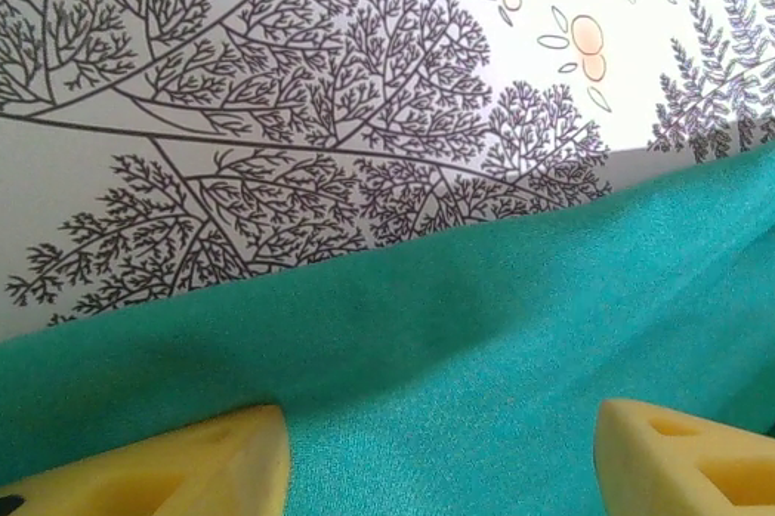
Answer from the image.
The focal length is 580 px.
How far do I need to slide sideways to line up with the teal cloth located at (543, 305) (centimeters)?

2.1 cm right.

